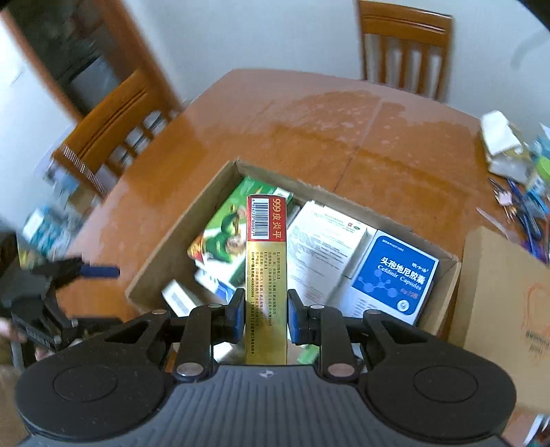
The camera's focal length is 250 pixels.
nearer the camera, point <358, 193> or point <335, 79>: point <358, 193>
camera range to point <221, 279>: 0.272 m
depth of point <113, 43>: 1.392 m
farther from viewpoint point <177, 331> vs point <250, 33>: point <250, 33>
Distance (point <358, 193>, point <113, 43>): 2.328 m
